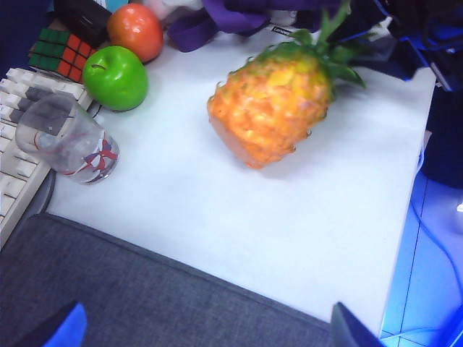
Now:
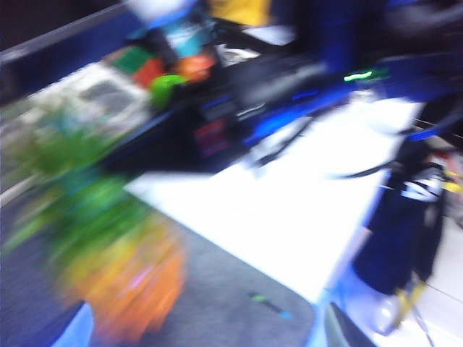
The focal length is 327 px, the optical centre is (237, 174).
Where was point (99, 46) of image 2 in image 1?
[15, 40]
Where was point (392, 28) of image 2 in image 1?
moved
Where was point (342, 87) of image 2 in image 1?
moved
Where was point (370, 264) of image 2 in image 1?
[441, 163]
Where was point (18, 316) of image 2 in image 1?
out of view
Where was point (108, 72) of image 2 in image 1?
[31, 74]
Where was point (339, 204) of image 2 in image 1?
[384, 158]
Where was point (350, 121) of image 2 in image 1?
hidden
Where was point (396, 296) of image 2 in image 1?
out of view
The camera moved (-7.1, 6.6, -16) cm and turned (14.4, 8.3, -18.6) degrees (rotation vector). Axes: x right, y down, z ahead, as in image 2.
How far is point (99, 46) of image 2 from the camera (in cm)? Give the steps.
In image 1: (15, 40)
Lens distortion: small
Without the rotation = (15, 40) rotated by (-14.4, -8.3, 18.6) degrees = (9, 49)
Parallax in x = 9 − 99 = -90 px
Pixels from centre = 9 − 237 = -228 px
Depth = (focal length × move right − pixels from centre × move ahead) / parallax = (327 × (-7.1) − (-228) × (-16)) / (-90) = (-2321.7 − 3648) / (-90) = -5969.7 / (-90) = 66.3 cm
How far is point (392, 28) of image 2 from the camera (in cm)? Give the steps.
In image 1: it moved, so can't triangulate
Depth ≈ 22.5 cm
